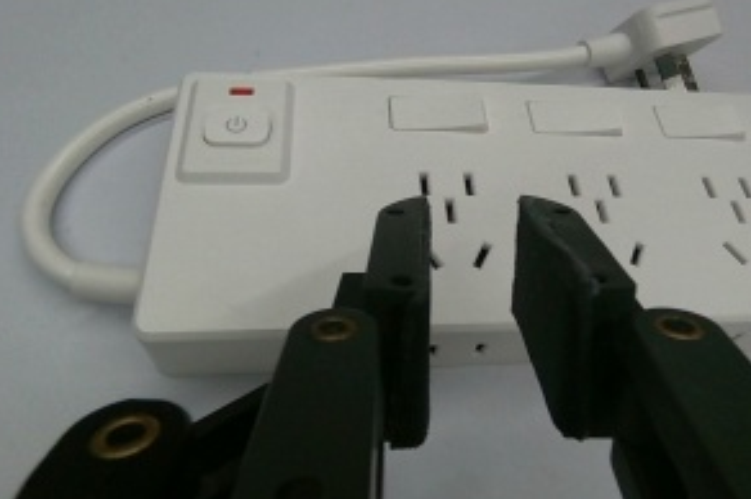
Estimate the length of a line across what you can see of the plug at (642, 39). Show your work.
Physical span ≈ 5.0 cm
Edges: (590, 59), (716, 13)
Span in the image = √((716 − 590)² + (59 − 13)²) = 134 px
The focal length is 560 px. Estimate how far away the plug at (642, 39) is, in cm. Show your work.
Depth = focal length × physical span / span in the image = 560 × 5.0 / 134 = 20.9 cm
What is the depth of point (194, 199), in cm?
14.5
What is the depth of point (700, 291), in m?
0.15
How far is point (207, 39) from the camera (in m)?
0.21
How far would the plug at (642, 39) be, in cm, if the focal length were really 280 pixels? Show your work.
Depth = focal length × physical span / span in the image = 280 × 5.0 / 134 = 10.4 cm
